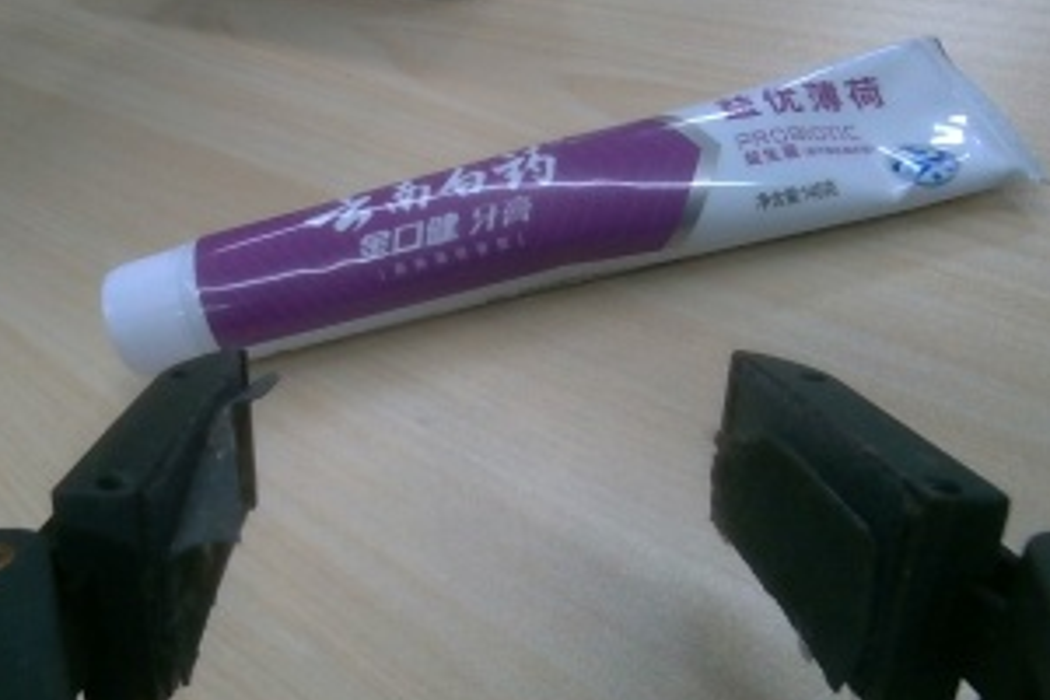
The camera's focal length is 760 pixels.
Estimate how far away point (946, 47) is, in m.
0.191
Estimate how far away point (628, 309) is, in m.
0.169
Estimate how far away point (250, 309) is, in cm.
16.5
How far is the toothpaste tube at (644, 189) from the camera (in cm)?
16.4
